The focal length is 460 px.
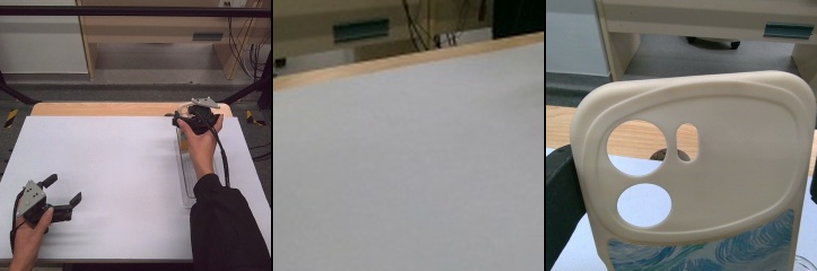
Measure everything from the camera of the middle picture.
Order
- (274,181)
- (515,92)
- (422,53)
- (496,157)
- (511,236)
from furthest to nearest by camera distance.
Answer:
(422,53), (515,92), (496,157), (274,181), (511,236)

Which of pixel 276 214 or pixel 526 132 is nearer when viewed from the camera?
pixel 276 214

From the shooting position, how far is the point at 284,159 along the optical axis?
0.314 m

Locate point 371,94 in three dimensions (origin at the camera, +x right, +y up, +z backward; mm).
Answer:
(-33, 37, -422)

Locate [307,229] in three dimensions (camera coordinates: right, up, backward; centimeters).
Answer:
(-5.3, -5.0, -24.4)

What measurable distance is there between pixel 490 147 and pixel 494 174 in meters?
0.039

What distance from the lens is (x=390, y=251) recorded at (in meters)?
0.229

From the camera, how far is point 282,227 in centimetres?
24.6

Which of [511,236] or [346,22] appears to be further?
[346,22]

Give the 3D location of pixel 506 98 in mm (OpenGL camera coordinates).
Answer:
(90, 33, -421)

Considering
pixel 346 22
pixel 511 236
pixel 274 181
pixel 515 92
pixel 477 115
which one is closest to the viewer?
pixel 511 236

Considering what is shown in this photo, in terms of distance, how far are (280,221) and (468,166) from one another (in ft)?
0.417

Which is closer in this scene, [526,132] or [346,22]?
[526,132]

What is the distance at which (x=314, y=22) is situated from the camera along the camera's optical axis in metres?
1.534

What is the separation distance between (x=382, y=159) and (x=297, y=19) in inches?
50.63

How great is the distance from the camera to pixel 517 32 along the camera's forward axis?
1544 mm

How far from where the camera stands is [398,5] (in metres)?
1.667

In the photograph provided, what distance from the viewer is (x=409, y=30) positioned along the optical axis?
1733mm

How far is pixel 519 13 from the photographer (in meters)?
1.509

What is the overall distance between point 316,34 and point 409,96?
3.973 feet

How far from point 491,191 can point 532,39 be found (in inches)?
17.67

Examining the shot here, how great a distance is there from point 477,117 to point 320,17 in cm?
126.1

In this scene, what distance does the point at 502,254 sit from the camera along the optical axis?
0.226 metres
